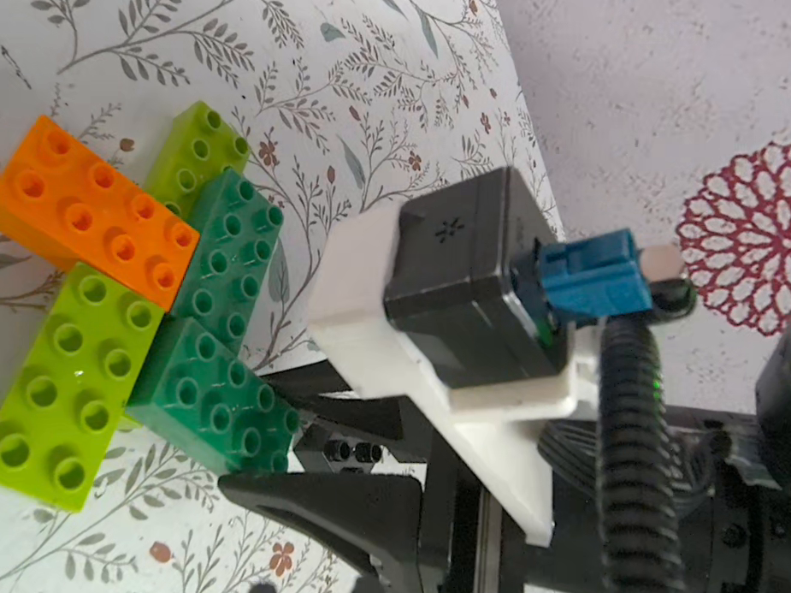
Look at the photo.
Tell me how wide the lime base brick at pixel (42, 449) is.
0.032 meters

